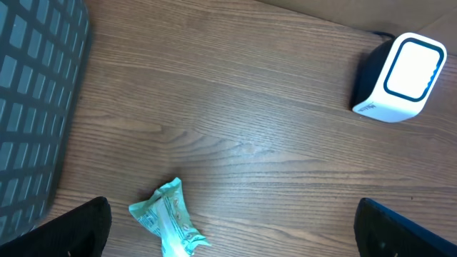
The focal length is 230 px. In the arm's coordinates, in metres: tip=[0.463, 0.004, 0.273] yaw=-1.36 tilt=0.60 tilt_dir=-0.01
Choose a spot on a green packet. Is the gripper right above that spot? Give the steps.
Green packet: at (161, 213)
Where the gripper would land: (202, 172)
Offset right in the image ≈ -0.056 m
Offset up in the image ≈ -0.053 m
Image right, in the arm's axes = (cos(yaw), sin(yaw)) = (cos(-1.36), sin(-1.36)) = (0.209, -0.978)
Image up, in the arm's axes = (-sin(yaw), cos(yaw)) = (0.978, 0.209)
Move = offset right · image right + offset up · image up = -0.056 · (0.209, -0.978) + (-0.053) · (0.978, 0.209) = (-0.064, 0.044) m
New position = tip + move = (0.463, 0.004) + (-0.064, 0.044) = (0.399, 0.048) m
Length of the move = √((-0.064)² + 0.044²) = 0.078 m
Lined up (within 0.02 m)? 0.078 ≥ 0.02, so no
